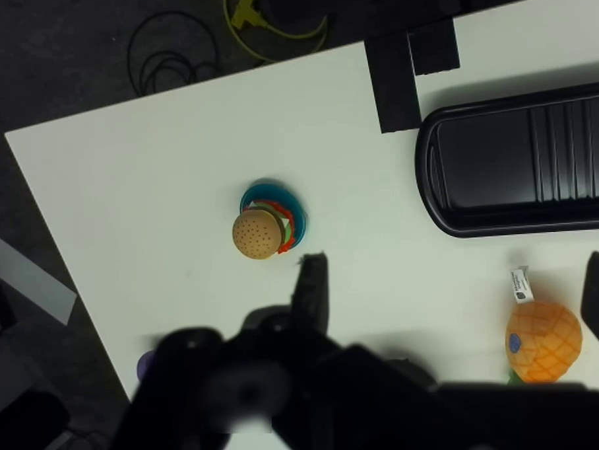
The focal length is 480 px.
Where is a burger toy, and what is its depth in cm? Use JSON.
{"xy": [268, 227], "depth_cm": 62.1}
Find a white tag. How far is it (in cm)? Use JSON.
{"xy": [524, 295], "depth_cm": 56.5}
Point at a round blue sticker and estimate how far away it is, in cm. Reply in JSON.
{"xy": [514, 343], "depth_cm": 56.1}
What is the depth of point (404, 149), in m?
0.581
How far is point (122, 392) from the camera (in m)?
2.473
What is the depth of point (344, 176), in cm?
62.1
